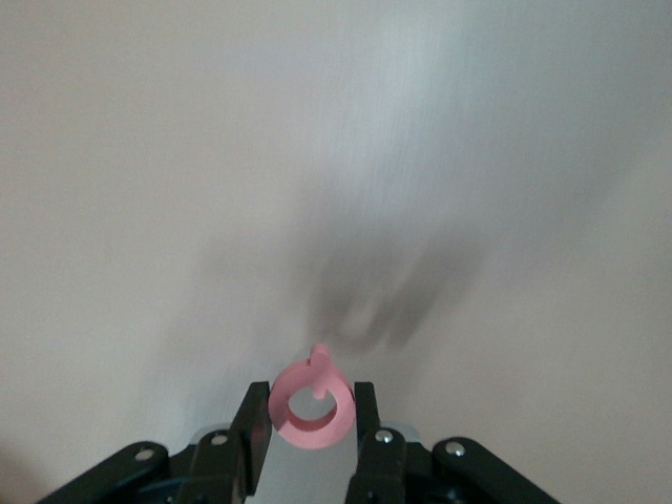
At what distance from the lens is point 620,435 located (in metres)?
0.193

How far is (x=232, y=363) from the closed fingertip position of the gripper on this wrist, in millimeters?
57

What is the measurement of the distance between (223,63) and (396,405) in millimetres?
184

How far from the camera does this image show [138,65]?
19.3 cm

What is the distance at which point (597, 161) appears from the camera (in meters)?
0.183

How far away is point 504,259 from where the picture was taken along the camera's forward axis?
0.622 ft

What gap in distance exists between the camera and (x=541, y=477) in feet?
0.646

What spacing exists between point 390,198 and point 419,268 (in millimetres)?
36

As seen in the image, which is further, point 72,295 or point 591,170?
point 72,295

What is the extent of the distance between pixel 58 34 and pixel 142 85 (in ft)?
0.157

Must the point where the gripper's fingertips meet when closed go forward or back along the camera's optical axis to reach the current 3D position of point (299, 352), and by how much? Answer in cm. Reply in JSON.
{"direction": "forward", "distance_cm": 3.6}

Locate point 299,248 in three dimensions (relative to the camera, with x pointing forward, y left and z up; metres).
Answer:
(0.195, 0.018, 0.003)

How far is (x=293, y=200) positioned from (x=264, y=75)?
0.060 m

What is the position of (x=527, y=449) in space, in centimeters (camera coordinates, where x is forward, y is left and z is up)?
(19.6, -9.2, -9.6)

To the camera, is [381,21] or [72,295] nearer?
[381,21]

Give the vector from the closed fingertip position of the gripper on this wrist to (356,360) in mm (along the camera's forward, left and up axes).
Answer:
(34, -20, 8)

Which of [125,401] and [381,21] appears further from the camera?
[125,401]

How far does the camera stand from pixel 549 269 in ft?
0.618

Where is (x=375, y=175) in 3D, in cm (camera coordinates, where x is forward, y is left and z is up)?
(19.0, -1.7, 3.6)

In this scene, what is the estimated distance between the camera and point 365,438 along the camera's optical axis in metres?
0.116

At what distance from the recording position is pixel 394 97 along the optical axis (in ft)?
0.613

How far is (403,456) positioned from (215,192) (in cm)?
14.3

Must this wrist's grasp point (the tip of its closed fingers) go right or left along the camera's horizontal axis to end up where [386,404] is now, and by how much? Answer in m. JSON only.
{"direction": "right", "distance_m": 0.035}

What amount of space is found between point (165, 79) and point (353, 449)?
0.665 feet

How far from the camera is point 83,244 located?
0.662 ft
